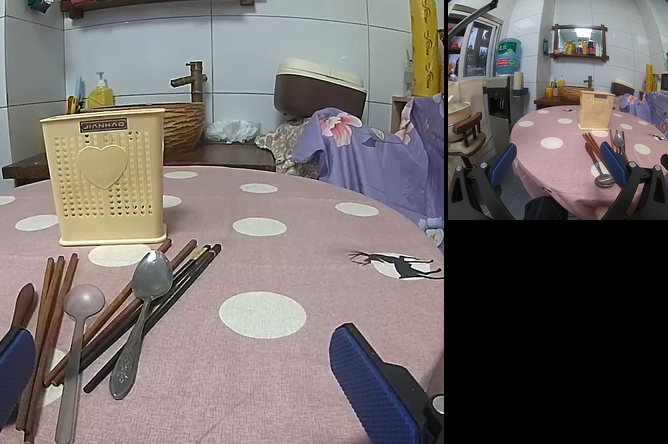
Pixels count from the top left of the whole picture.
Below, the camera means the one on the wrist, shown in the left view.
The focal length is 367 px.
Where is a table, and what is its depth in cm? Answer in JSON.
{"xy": [258, 393], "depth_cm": 20.3}
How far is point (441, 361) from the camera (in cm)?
21.2
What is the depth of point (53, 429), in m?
0.18
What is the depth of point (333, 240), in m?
0.42
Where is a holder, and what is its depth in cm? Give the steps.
Location: (109, 185)
Edge pixels: (50, 178), (161, 175)
Size in pixels = √((161 - 50)² + (178 - 175)²) = 111 px
Real size ≈ 13.0 cm
Distance = focal length · real size / size in pixels = 367 · 13.0 / 111 = 43.0 cm
